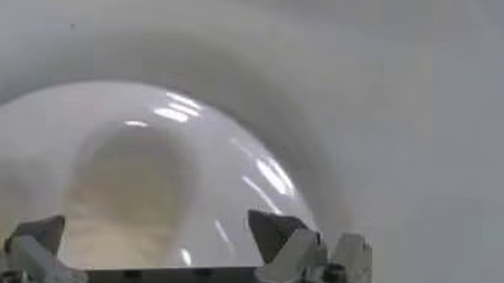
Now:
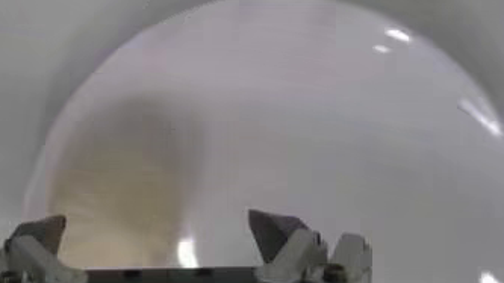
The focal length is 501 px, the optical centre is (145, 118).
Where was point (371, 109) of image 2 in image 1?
[203, 187]
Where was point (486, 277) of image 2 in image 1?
out of view
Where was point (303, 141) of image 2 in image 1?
[143, 210]
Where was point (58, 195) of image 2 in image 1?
out of view
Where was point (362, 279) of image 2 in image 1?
on the gripper
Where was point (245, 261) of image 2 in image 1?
out of view
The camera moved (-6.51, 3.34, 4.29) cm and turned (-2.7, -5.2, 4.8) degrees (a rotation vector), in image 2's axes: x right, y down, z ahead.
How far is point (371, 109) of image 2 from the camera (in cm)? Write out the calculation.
Match in image 1: (203, 187)
Lens distortion: small
Corrected for the turn = (203, 187) rotated by (2.7, 5.2, -4.8) degrees = (254, 157)
Parallax in x = 254 - 371 = -117 px
Pixels from centre = 254 - 145 = 109 px
Depth = (focal length * move right - pixels from centre * move ahead) / parallax = (501 * (-6.51) - 109 * 4.29) / (-117) = (-3261.51 - 467.61) / (-117) = -3729.12 / (-117) = 31.9 cm
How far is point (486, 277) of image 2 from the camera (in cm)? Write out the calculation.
Match in image 1: out of view, so can't triangulate
Depth ~ 30.8 cm
